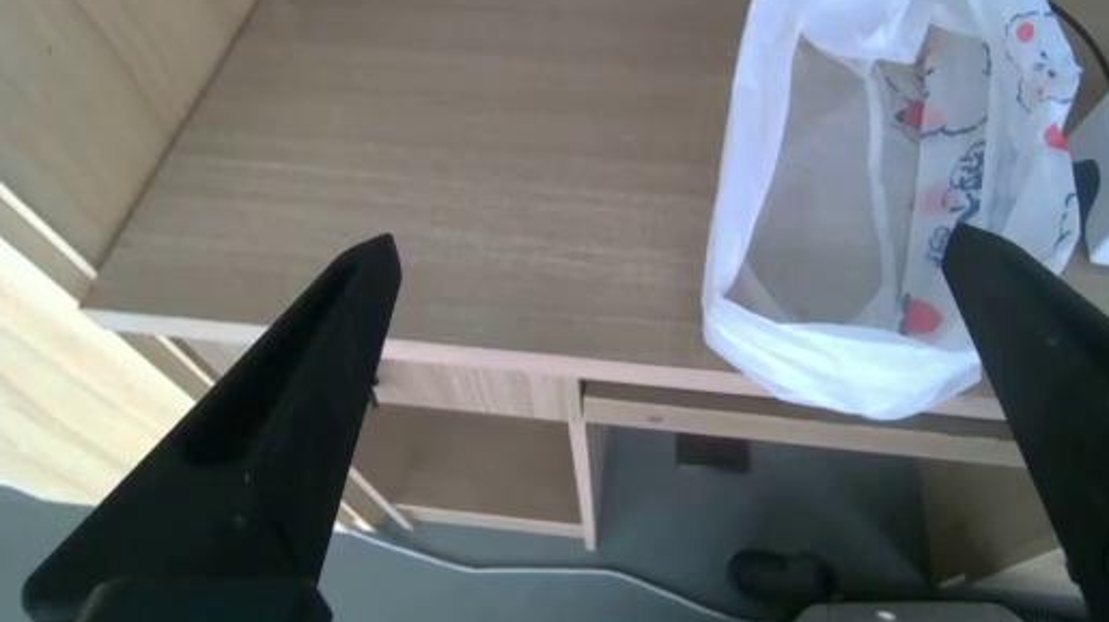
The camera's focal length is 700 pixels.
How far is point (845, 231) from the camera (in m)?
0.474
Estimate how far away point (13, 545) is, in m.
1.079
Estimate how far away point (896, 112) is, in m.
0.524
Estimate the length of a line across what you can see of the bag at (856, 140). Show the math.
True span ≈ 19.4 cm
Edges: (727, 120), (1070, 174)
Span in pixels = √((1070 - 727)² + (174 - 120)²) = 347 px
